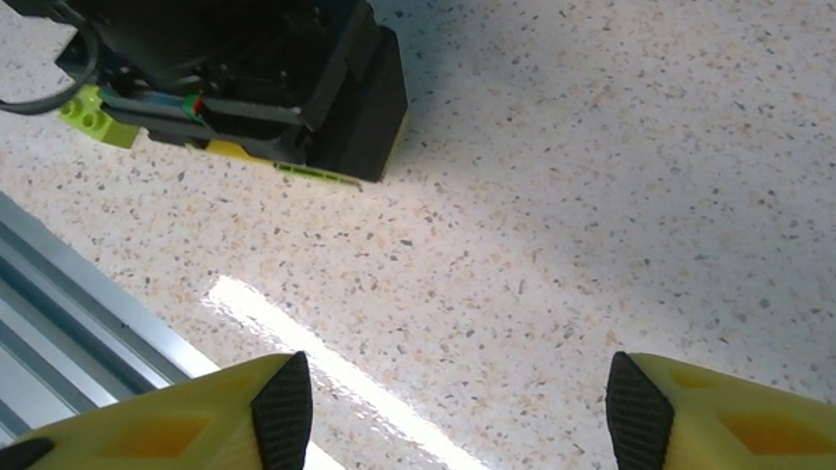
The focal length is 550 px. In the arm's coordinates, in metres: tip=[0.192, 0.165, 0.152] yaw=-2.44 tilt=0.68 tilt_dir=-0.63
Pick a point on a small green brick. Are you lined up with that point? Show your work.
Small green brick: at (82, 114)
Where the gripper would land if lowered straight down: (523, 323)
Gap right in the picture ~ -0.215 m
Gap up in the picture ~ 0.102 m
Picture right, in the arm's axes = (cos(yaw), sin(yaw)) = (cos(-2.44), sin(-2.44)) = (-0.764, -0.645)
Picture up, in the arm's axes = (-sin(yaw), cos(yaw)) = (0.645, -0.764)
Move = gap right * picture right + gap up * picture up = -0.215 * (-0.764, -0.645) + 0.102 * (0.645, -0.764) = (0.230, 0.061) m
Target = tip + move = (0.192, 0.165) + (0.230, 0.061) = (0.422, 0.226) m
Distance to move = sqrt(0.230**2 + 0.061**2) = 0.238 m
Lined up (within 0.02 m)? 0.238 >= 0.02, so no
